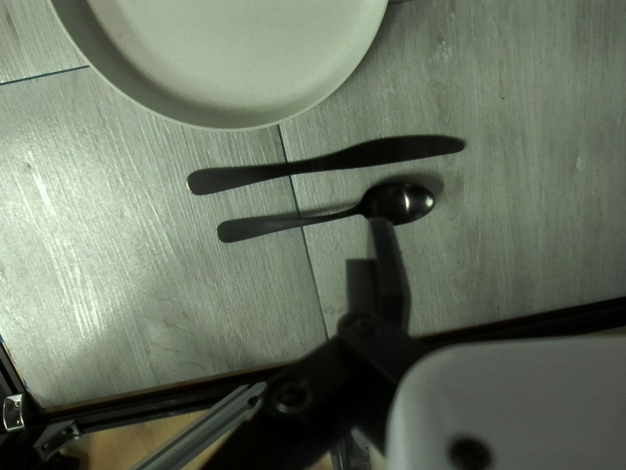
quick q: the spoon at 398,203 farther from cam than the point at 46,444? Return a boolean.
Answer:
False
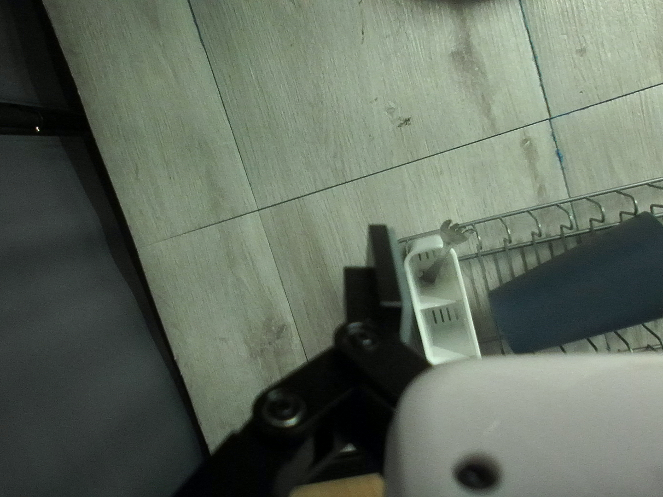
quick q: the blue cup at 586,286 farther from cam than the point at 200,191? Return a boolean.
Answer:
False
